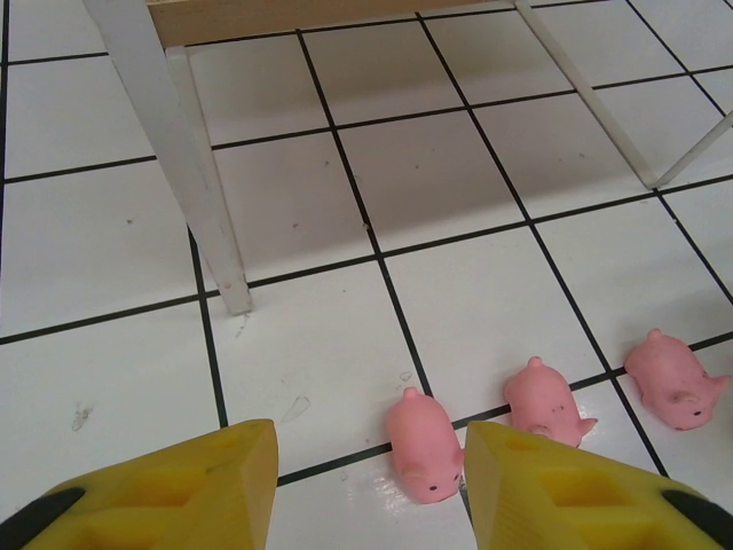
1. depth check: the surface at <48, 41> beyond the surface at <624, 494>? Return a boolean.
true
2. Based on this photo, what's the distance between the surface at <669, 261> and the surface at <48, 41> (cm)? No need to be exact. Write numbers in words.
forty-four centimetres
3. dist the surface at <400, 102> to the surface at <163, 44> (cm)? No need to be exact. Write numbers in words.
twenty-three centimetres
